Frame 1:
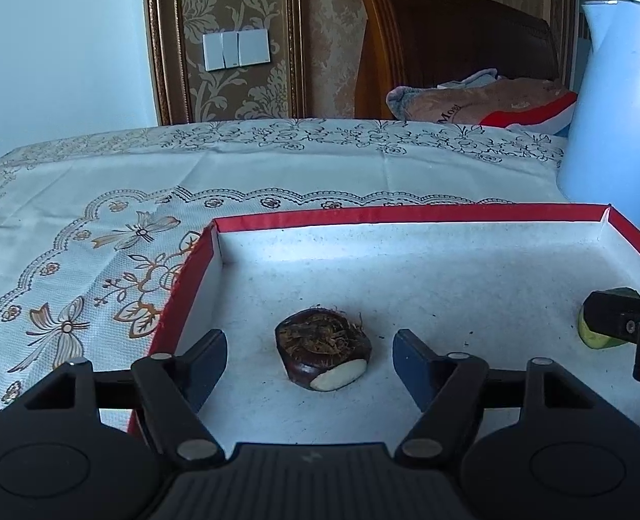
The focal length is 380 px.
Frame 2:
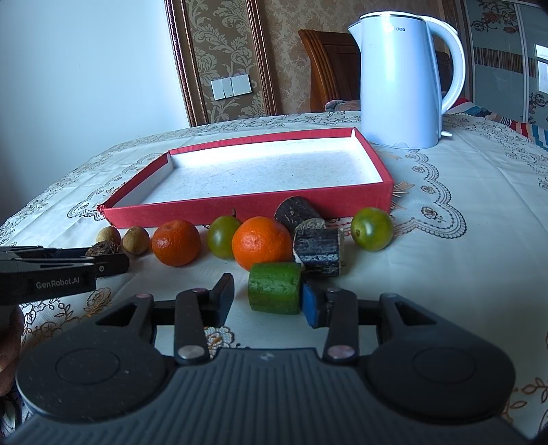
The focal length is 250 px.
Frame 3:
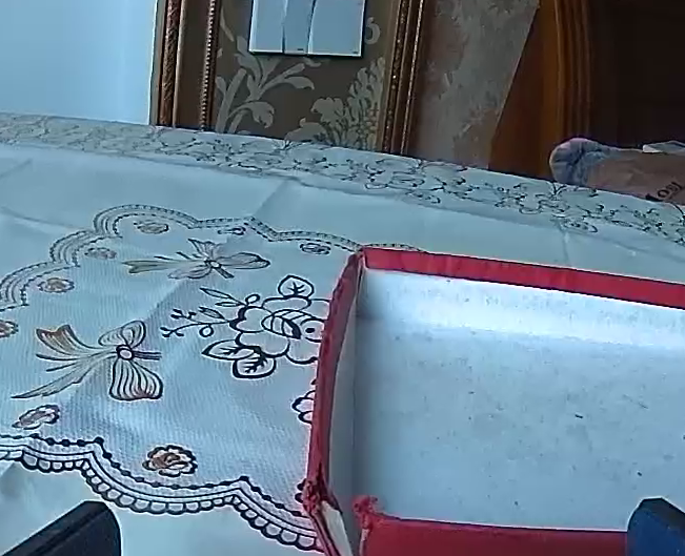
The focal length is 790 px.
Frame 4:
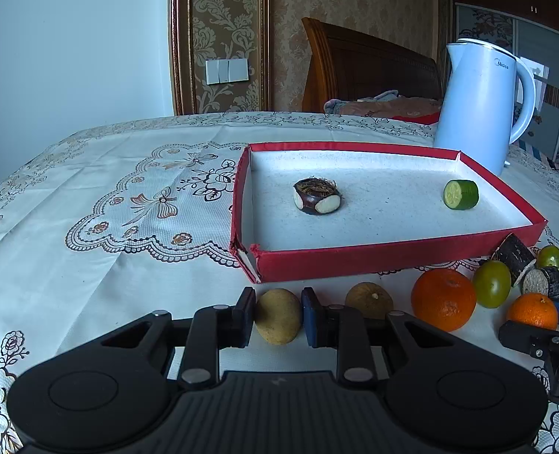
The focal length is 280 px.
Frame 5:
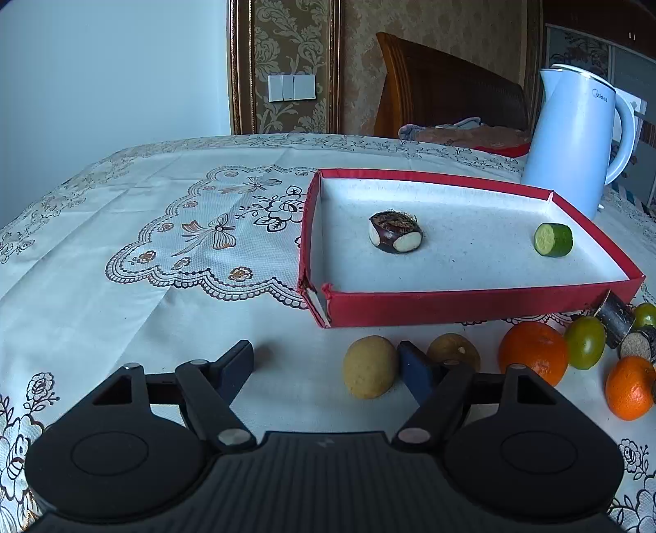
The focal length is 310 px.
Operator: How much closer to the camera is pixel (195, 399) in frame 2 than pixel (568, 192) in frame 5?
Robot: 30.4 cm
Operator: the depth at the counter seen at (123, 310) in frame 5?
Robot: approx. 18.4 cm
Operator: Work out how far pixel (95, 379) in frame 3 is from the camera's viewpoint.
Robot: approx. 29.3 cm
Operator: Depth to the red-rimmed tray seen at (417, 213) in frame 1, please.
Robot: approx. 24.9 cm
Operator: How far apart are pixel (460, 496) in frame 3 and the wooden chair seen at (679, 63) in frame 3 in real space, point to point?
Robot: approx. 145.3 cm
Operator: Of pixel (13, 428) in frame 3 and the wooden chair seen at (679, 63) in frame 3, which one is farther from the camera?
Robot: the wooden chair seen at (679, 63) in frame 3
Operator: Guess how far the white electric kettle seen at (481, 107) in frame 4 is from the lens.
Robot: approx. 33.9 cm
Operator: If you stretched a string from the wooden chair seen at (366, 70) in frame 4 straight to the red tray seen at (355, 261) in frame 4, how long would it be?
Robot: approx. 148.0 cm
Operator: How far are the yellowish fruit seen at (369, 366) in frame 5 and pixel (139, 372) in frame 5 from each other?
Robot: approx. 9.7 cm
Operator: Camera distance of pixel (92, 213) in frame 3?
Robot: approx. 48.1 cm
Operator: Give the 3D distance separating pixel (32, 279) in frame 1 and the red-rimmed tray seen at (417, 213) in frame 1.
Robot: approx. 29.4 cm
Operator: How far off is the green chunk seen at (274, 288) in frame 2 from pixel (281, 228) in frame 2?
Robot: approx. 4.7 cm
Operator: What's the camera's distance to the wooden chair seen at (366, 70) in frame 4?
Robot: approx. 129.1 cm
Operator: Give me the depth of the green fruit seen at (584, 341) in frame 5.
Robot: approx. 13.7 cm
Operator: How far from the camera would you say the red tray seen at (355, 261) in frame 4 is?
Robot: approx. 17.6 cm
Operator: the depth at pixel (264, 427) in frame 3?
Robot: approx. 28.3 cm
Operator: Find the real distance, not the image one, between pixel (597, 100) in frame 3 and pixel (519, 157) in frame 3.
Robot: approx. 17.3 cm
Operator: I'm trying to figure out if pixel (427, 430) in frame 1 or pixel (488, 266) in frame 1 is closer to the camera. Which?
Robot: pixel (427, 430) in frame 1
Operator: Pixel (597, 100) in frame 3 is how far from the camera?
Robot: approx. 130.2 cm
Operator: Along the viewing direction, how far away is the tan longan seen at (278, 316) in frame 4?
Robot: approx. 13.2 cm
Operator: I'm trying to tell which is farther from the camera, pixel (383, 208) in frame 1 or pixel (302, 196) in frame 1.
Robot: pixel (302, 196) in frame 1
